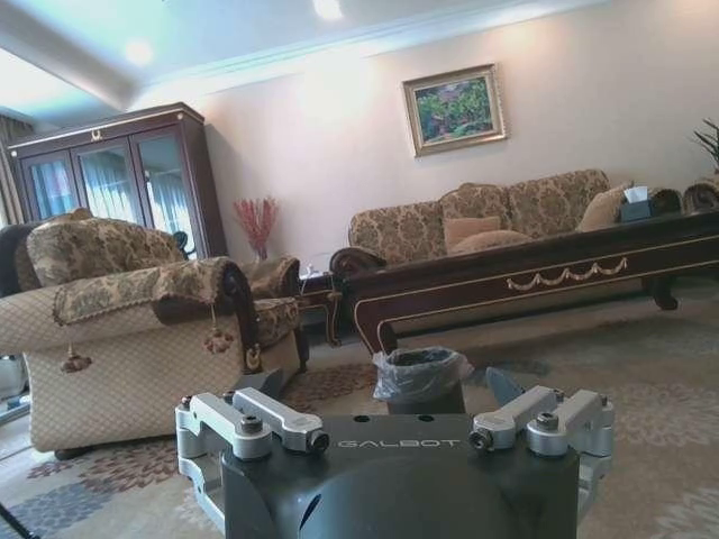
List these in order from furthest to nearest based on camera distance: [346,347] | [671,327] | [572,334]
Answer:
[346,347] > [572,334] > [671,327]

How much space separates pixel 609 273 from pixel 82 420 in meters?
2.09

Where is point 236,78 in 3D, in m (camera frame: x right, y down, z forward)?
(-1.111, -1.763, 3.926)

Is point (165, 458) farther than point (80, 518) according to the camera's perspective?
Yes

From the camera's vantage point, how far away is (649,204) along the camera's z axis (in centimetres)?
193.8

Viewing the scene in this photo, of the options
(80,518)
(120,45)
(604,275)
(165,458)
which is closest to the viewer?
(80,518)

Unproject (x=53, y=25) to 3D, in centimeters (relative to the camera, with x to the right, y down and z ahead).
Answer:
(-210.6, -171.5, 300.6)

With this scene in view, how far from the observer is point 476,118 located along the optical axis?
12.346 feet

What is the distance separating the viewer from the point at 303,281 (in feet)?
10.11

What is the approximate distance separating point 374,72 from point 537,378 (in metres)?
3.10

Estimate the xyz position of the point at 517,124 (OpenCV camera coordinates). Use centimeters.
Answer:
(132.6, -128.7, 374.2)

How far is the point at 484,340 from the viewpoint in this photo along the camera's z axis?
2.46 m

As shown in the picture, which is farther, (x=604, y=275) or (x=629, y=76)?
(x=629, y=76)

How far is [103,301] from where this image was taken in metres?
1.51

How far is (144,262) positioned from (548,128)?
3.30m

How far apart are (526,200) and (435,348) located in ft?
8.22

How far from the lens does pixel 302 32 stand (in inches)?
144.38

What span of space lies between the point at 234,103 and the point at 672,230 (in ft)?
11.55

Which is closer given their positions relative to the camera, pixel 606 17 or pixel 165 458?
pixel 165 458

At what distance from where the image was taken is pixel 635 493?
0.89 metres

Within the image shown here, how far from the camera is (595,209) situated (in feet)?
10.19

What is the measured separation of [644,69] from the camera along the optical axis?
3637 mm

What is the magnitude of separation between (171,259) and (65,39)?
2.13 m
